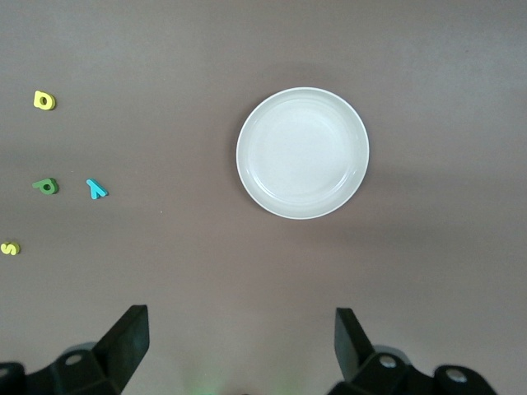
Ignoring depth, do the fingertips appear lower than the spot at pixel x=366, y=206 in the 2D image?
yes

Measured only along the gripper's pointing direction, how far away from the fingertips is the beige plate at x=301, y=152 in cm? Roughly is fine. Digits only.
34

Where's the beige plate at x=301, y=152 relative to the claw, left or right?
right

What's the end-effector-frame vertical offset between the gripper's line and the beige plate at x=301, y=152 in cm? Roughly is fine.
up 9

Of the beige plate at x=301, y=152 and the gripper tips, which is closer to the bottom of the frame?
the gripper tips

